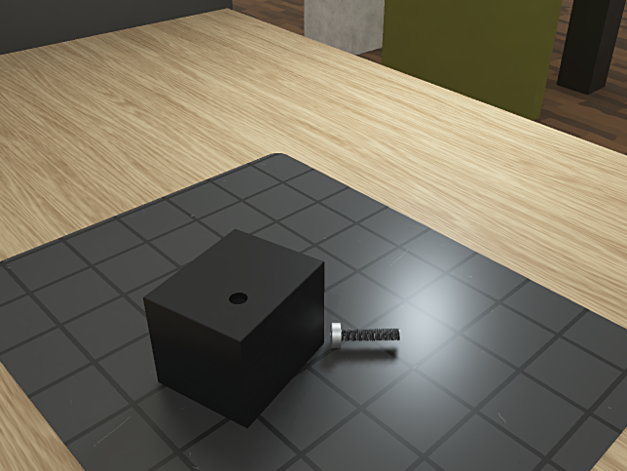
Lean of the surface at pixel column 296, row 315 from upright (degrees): 0
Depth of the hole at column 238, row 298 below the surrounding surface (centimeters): 0.5
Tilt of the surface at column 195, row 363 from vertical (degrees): 0
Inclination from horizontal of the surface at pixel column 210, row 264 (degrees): 0
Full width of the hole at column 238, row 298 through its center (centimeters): 1.2
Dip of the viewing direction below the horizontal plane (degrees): 34
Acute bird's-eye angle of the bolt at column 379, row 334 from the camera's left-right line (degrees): 1
